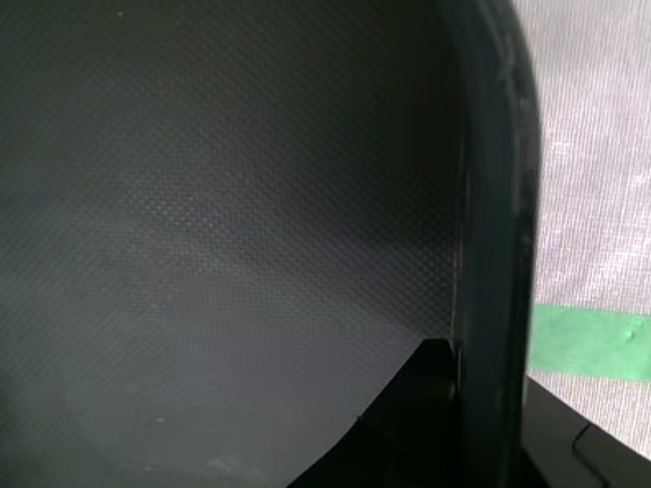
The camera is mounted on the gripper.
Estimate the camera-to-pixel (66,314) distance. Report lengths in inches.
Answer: It's 7in away.
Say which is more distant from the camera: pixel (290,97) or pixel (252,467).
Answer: Looks like pixel (252,467).
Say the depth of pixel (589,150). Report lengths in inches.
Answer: Close to 6in.
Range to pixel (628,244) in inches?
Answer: I'd say 6in.
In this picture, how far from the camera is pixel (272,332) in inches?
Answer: It's about 7in away.
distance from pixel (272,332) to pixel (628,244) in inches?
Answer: Roughly 4in in a straight line.
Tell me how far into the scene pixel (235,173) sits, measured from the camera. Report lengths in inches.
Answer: The camera is 6in from pixel (235,173).
